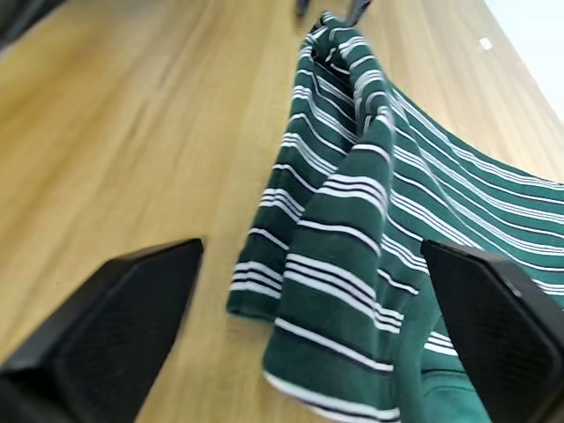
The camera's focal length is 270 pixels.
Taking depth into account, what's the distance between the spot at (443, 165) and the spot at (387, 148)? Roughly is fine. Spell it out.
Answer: Thirteen centimetres
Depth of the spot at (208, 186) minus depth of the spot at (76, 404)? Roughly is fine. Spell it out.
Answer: Seven centimetres
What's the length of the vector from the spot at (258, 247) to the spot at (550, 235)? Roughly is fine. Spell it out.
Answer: Twenty-eight centimetres
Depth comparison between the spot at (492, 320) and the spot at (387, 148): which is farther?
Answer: The spot at (387, 148)
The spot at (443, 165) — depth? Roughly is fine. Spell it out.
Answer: Twenty-three centimetres
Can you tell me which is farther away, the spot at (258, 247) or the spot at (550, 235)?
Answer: The spot at (550, 235)
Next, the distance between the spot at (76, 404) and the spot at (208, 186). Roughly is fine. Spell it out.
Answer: Nine centimetres
